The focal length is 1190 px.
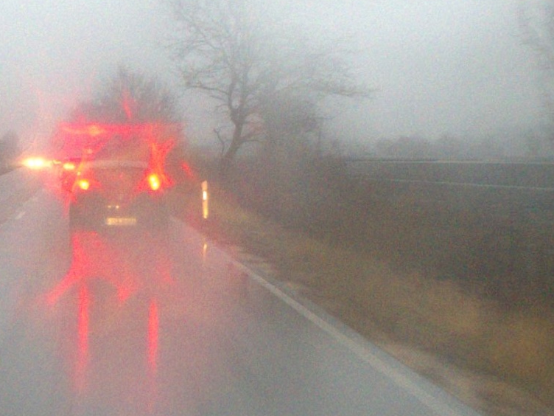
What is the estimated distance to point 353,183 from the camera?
2924 cm

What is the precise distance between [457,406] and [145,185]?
37.3ft

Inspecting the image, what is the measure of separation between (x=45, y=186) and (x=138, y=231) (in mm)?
28938

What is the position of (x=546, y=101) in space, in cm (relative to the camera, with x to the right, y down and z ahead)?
(383, -147, 1758)

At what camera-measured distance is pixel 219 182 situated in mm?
29151

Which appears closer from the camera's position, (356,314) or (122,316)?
(356,314)

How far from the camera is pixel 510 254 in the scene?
20905 mm

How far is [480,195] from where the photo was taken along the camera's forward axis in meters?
22.5

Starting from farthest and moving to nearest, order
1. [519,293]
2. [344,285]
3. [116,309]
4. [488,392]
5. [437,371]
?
[519,293]
[116,309]
[344,285]
[437,371]
[488,392]

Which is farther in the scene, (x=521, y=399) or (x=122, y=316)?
(x=122, y=316)

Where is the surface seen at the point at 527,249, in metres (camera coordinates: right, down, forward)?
(4.19, 0.66, 20.78)

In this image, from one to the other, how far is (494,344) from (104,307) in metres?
9.39

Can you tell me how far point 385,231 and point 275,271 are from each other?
791cm

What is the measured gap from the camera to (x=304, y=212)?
32.6 meters

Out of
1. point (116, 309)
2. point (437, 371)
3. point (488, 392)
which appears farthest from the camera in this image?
point (116, 309)

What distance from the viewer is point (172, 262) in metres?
18.5

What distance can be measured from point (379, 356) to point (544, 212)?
12142 mm

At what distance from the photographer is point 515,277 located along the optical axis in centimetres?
2100

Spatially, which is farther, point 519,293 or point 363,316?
point 519,293

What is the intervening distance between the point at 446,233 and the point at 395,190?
56.5 inches

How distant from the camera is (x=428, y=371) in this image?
9251 millimetres

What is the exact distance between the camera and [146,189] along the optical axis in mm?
18617

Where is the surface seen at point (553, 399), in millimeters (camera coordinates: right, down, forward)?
(1854, 1230, 8411)
